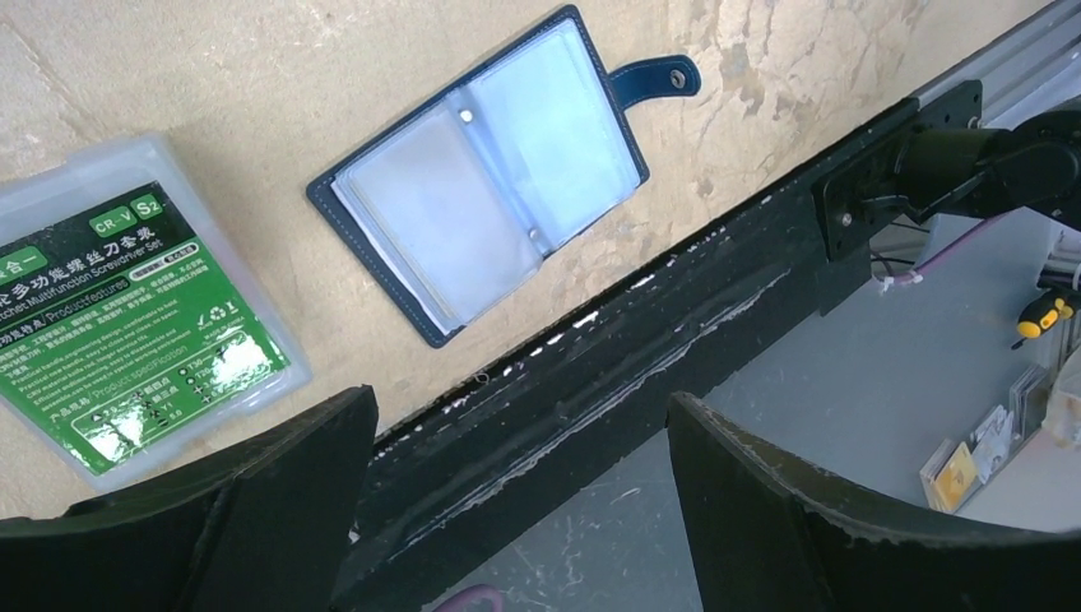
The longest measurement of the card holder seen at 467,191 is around 17.7 cm.
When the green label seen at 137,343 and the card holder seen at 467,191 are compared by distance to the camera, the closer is the green label.
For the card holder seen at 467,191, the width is 9.9 cm.
